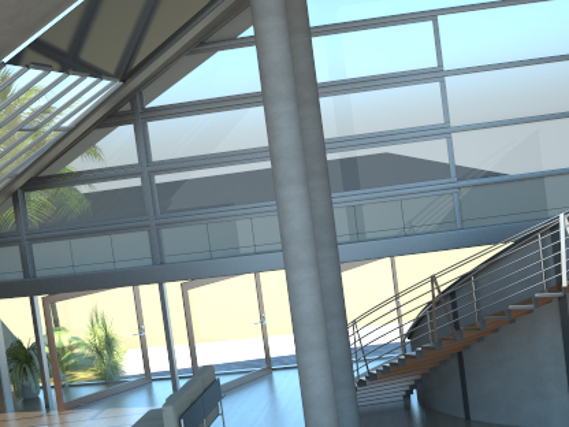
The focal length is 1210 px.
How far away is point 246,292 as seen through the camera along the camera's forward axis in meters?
21.1

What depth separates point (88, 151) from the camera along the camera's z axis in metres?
20.3

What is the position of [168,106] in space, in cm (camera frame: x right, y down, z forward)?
(-190, -176, 1993)

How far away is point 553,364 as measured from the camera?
14.9m

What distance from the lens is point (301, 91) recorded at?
15.5 meters

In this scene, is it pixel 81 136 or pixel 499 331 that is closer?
pixel 499 331

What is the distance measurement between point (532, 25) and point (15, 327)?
19505 mm

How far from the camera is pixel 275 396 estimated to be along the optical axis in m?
19.4

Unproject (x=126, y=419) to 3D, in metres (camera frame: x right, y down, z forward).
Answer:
(-2.49, 3.25, 19.03)

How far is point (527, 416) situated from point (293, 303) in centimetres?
384

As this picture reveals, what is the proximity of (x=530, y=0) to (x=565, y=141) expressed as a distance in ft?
7.51

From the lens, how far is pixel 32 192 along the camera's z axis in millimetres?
20708

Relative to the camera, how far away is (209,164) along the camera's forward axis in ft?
65.2

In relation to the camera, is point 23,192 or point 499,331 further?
point 23,192

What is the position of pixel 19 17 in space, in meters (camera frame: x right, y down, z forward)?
(-2.75, -2.04, 12.64)

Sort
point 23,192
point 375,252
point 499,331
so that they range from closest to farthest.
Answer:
1. point 499,331
2. point 375,252
3. point 23,192

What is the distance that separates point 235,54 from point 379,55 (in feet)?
7.59

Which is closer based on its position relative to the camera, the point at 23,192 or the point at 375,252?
the point at 375,252

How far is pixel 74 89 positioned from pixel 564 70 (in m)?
7.74

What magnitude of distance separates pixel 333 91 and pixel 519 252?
5444 millimetres

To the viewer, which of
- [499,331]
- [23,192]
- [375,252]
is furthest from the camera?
[23,192]

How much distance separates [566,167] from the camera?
19.4m

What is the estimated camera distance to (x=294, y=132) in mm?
13282
